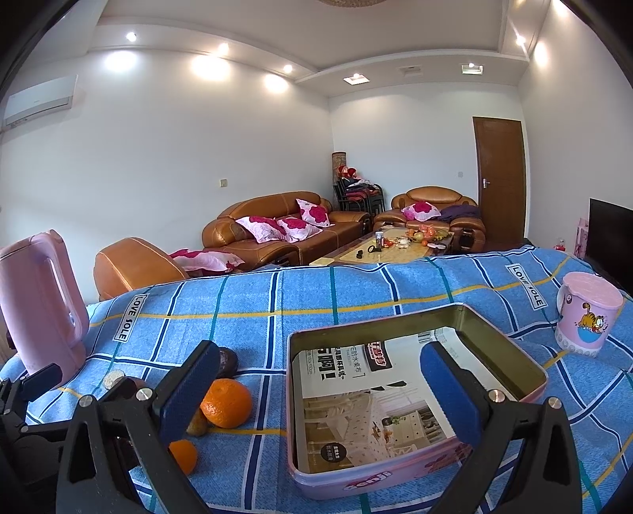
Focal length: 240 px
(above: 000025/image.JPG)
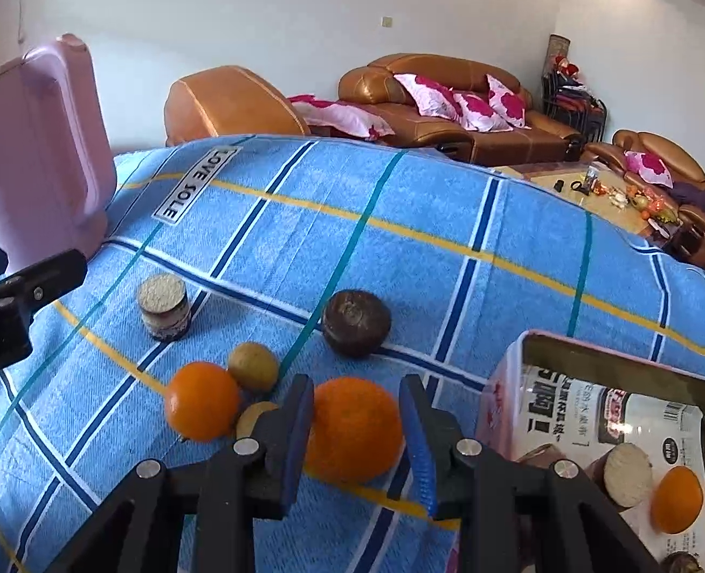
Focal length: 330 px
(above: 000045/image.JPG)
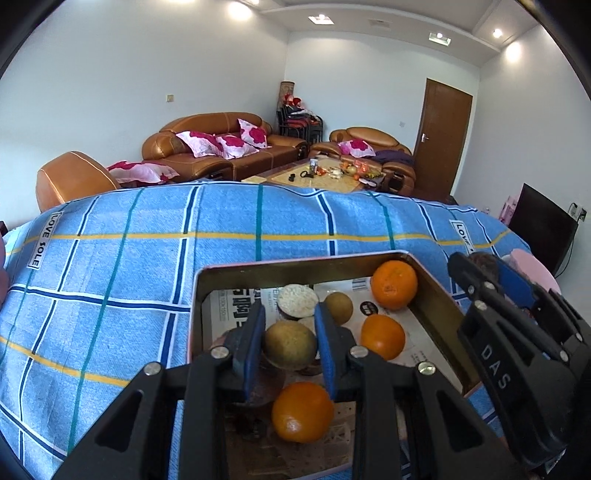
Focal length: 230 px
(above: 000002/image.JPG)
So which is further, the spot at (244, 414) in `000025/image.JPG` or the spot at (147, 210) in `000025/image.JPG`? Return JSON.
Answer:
{"value": "spot at (147, 210) in `000025/image.JPG`"}
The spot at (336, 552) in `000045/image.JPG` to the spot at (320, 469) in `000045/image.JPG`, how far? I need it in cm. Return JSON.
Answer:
{"value_cm": 3.8}
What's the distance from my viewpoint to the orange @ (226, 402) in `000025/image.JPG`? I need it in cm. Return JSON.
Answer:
{"value_cm": 16.7}
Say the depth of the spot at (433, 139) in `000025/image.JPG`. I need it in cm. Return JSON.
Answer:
{"value_cm": 327.6}
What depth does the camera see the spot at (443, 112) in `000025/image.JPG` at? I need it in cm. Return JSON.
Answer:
{"value_cm": 301.3}
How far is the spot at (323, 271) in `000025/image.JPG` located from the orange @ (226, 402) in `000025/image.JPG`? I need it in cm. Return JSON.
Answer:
{"value_cm": 21.8}
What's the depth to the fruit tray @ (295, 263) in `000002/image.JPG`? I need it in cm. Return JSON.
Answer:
{"value_cm": 18.3}
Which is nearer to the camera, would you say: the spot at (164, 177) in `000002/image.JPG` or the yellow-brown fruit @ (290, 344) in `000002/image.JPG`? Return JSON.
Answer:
{"value": "yellow-brown fruit @ (290, 344) in `000002/image.JPG`"}
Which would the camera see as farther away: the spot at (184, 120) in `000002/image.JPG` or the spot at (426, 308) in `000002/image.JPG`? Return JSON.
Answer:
{"value": "spot at (184, 120) in `000002/image.JPG`"}
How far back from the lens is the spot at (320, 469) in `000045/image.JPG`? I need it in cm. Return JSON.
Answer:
{"value_cm": 11.6}
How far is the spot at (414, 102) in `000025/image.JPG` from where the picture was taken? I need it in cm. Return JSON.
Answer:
{"value_cm": 320.0}
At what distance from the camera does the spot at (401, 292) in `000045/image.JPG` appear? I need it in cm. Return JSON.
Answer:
{"value_cm": 20.1}
